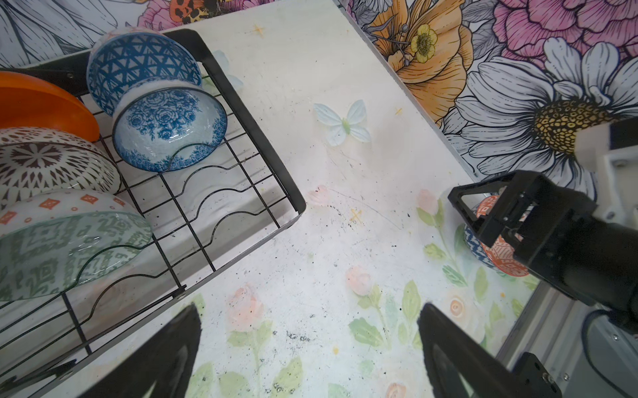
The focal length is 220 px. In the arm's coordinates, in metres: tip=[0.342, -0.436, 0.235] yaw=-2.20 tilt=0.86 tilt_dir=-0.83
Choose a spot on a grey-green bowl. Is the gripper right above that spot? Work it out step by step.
Grey-green bowl: at (62, 251)
Spot straight below the gripper: (270, 297)
Error right in the picture ≈ -0.220 m
Error up in the picture ≈ 0.045 m
Picture right, in the arm's axes = (cos(yaw), sin(yaw)) = (cos(-2.20), sin(-2.20)) = (-0.589, -0.808)
Picture up, in the arm's axes = (-sin(yaw), cos(yaw)) = (0.808, -0.589)
Move = error right * picture right + error up * picture up = -0.220 * (-0.589, -0.808) + 0.045 * (0.808, -0.589) = (0.166, 0.151) m
Target = tip + move = (0.342, -0.436) + (0.166, 0.151) = (0.508, -0.285) m
Length of the move = sqrt(0.166^2 + 0.151^2) = 0.224 m
Lined up (within 0.02 m)? 0.224 >= 0.02, so no
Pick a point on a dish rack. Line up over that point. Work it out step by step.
Dish rack: at (296, 203)
Spot straight below the gripper: (270, 297)
Error right in the picture ≈ 0.024 m
Error up in the picture ≈ 0.105 m
Picture right, in the arm's axes = (cos(yaw), sin(yaw)) = (cos(-2.20), sin(-2.20)) = (-0.589, -0.808)
Picture up, in the arm's axes = (-sin(yaw), cos(yaw)) = (0.808, -0.589)
Move = error right * picture right + error up * picture up = 0.024 * (-0.589, -0.808) + 0.105 * (0.808, -0.589) = (0.071, -0.081) m
Target = tip + move = (0.342, -0.436) + (0.071, -0.081) = (0.413, -0.517) m
Length of the move = sqrt(0.071^2 + (-0.081)^2) = 0.108 m
Already lined up (within 0.02 m)? 0.108 >= 0.02, so no
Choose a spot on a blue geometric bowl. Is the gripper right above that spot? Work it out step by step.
Blue geometric bowl: at (138, 65)
Spot straight below the gripper: (270, 297)
Error right in the picture ≈ -0.157 m
Error up in the picture ≈ 0.216 m
Picture right, in the arm's axes = (cos(yaw), sin(yaw)) = (cos(-2.20), sin(-2.20)) = (-0.589, -0.808)
Picture up, in the arm's axes = (-sin(yaw), cos(yaw)) = (0.808, -0.589)
Move = error right * picture right + error up * picture up = -0.157 * (-0.589, -0.808) + 0.216 * (0.808, -0.589) = (0.267, 0.000) m
Target = tip + move = (0.342, -0.436) + (0.267, 0.000) = (0.609, -0.436) m
Length of the move = sqrt(0.267^2 + 0.000^2) = 0.267 m
Lined up (within 0.02 m)? 0.267 >= 0.02, so no
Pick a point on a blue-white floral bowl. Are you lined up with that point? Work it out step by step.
Blue-white floral bowl: at (165, 131)
Spot straight below the gripper: (270, 297)
Error right in the picture ≈ -0.147 m
Error up in the picture ≈ 0.189 m
Picture right, in the arm's axes = (cos(yaw), sin(yaw)) = (cos(-2.20), sin(-2.20)) = (-0.589, -0.808)
Picture up, in the arm's axes = (-sin(yaw), cos(yaw)) = (0.808, -0.589)
Move = error right * picture right + error up * picture up = -0.147 * (-0.589, -0.808) + 0.189 * (0.808, -0.589) = (0.239, 0.007) m
Target = tip + move = (0.342, -0.436) + (0.239, 0.007) = (0.581, -0.429) m
Length of the move = sqrt(0.239^2 + 0.007^2) = 0.239 m
Lined up (within 0.02 m)? 0.239 >= 0.02, so no
